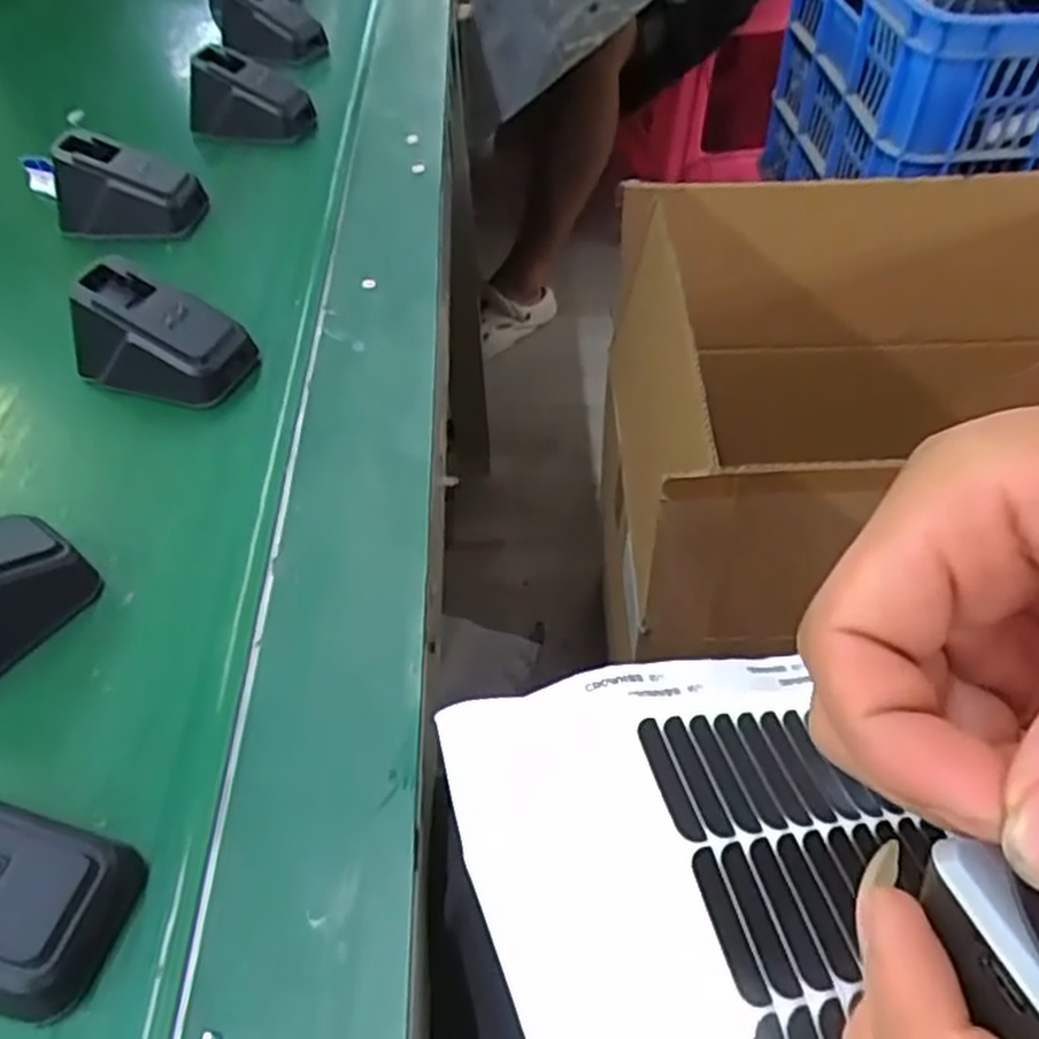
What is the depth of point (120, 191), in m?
0.41
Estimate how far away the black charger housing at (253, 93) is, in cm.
49.7
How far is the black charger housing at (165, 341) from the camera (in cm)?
34.1
